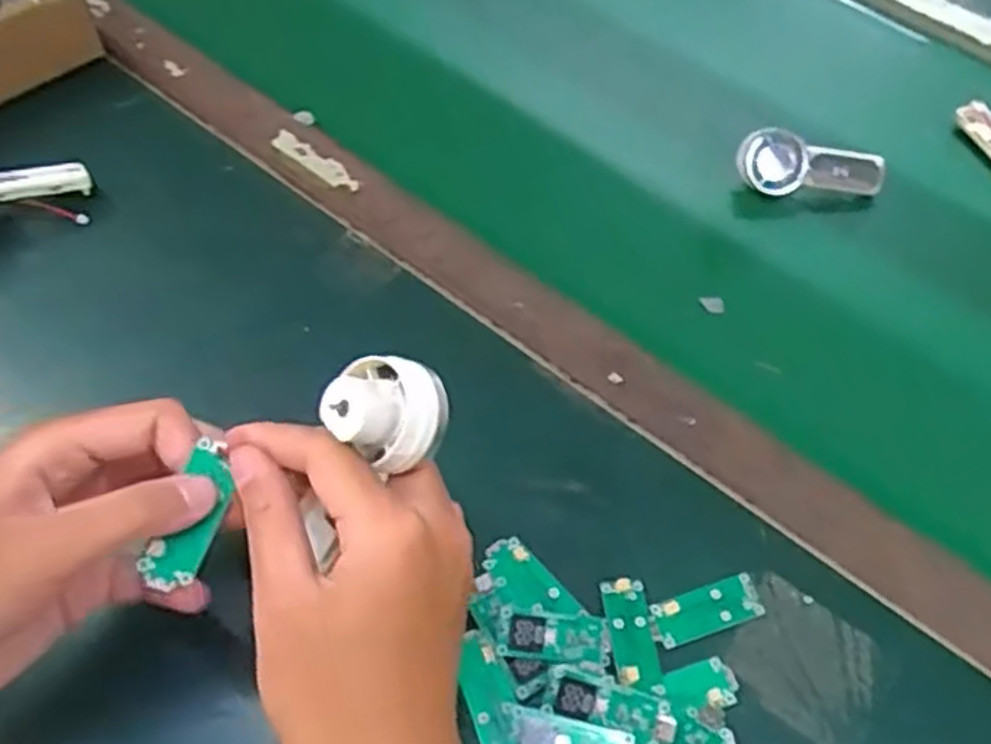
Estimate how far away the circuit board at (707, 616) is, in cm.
38.5
